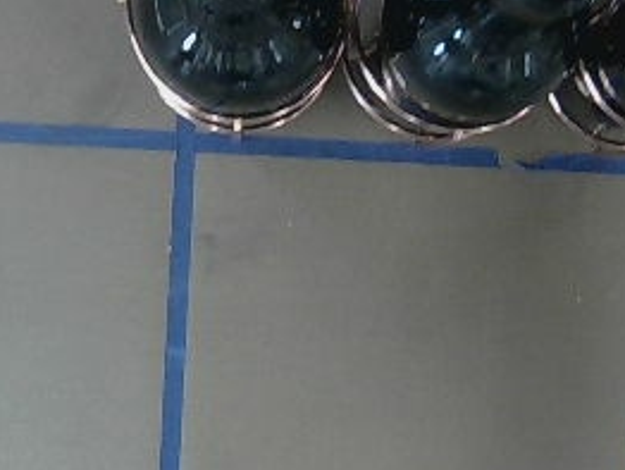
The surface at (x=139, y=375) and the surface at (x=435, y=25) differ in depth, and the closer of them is the surface at (x=435, y=25).
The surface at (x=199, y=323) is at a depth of 543mm.
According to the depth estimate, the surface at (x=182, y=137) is 540mm from the camera.
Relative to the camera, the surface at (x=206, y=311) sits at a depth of 543mm.
